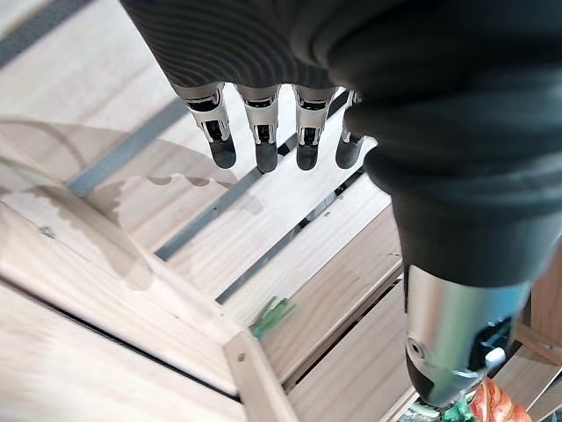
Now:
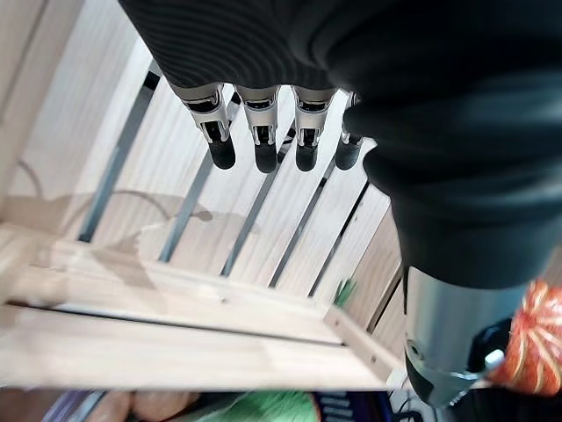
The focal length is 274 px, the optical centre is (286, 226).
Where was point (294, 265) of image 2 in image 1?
[213, 239]
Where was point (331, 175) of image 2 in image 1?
hidden
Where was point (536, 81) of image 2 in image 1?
on the gripper
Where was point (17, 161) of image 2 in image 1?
out of view
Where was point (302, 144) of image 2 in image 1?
on the gripper
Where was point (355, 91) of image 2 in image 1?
on the gripper
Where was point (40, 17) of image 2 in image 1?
out of view
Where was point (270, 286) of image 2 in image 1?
[159, 255]
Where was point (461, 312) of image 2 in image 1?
on the gripper
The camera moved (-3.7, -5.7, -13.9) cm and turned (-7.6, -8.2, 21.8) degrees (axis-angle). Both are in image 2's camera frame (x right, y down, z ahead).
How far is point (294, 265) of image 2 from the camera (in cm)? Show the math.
Same point in image 1: (213, 239)
Lens distortion: small
Corrected for the turn = (213, 239) rotated by (7.6, 8.2, -21.8) degrees = (256, 222)
Disparity in y = 222 - 265 = -43 px
Pixels from centre = 222 - 226 = -4 px
Depth = (focal length * move down - pixels from centre * move ahead) / disparity = (274 * (-5.7) - (-4) * (-13.9)) / (-43) = (-1561.8 - 55.6) / (-43) = -1617.4 / (-43) = 37.6 cm
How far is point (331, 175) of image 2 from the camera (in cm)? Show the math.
Same point in image 1: hidden, so can't triangulate
Depth by eye ~ 34.5 cm
